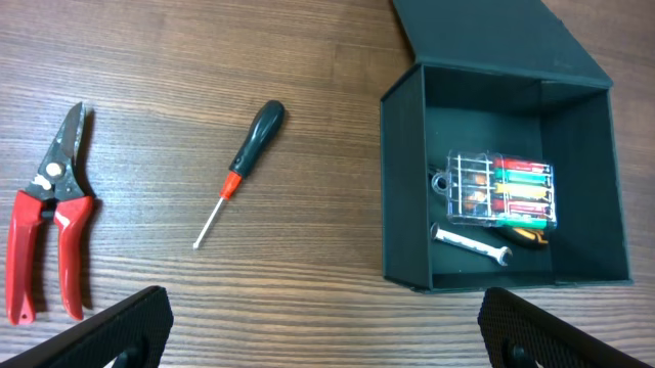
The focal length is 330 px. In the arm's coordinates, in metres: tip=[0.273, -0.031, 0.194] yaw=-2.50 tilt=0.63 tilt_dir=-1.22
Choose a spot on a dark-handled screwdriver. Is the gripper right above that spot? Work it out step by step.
Dark-handled screwdriver: pixel (267, 123)
Going straight down, the gripper lands at: (277, 255)
Gap right in the image ≈ -0.014 m
Gap up in the image ≈ 0.115 m
Image right, in the arm's axes = (cos(yaw), sin(yaw)) = (cos(-2.50), sin(-2.50)) = (-0.801, -0.598)
Image up, in the arm's axes = (-sin(yaw), cos(yaw)) = (0.598, -0.801)
Move = gap right × image right + gap up × image up = -0.014 × (-0.801, -0.598) + 0.115 × (0.598, -0.801) = (0.080, -0.084) m
Target = tip + move = (0.273, -0.031) + (0.080, -0.084) = (0.353, -0.115) m
Distance to move = √(0.080² + (-0.084)²) = 0.116 m
Lined up (within 0.02 m)? 0.116 ≥ 0.02, so no
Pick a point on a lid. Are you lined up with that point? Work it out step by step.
Lid: pixel (504, 36)
Going straight down, the gripper lands at: (277, 255)
Gap right in the image ≈ 0.200 m
Gap up in the image ≈ 0.206 m
Image right, in the arm's axes = (cos(yaw), sin(yaw)) = (cos(-2.50), sin(-2.50)) = (-0.801, -0.598)
Image up, in the arm's axes = (-sin(yaw), cos(yaw)) = (0.598, -0.801)
Move = gap right × image right + gap up × image up = 0.200 × (-0.801, -0.598) + 0.206 × (0.598, -0.801) = (-0.037, -0.285) m
Target = tip + move = (0.273, -0.031) + (-0.037, -0.285) = (0.236, -0.316) m
Distance to move = √((-0.037)² + (-0.285)²) = 0.287 m
Lined up (within 0.02 m)? 0.287 ≥ 0.02, so no
